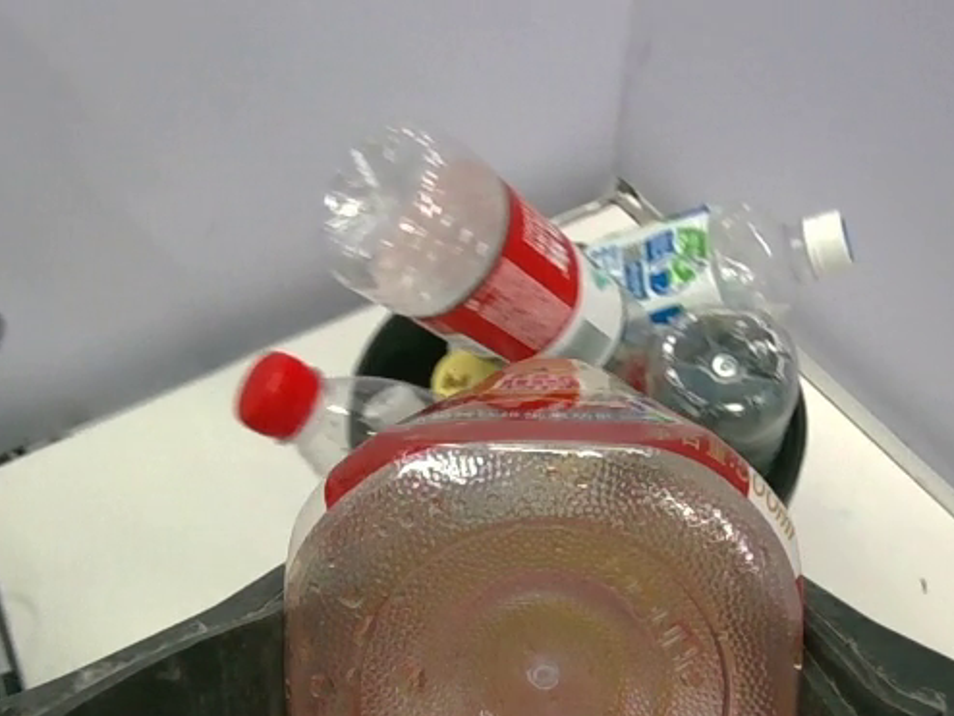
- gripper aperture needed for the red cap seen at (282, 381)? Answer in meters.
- roughly 0.027 m
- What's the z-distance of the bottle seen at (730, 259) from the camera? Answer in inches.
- roughly 16.2 in
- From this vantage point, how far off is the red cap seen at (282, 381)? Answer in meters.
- roughly 0.306 m
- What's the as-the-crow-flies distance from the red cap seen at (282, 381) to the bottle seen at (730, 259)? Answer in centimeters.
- roughly 22.5 cm
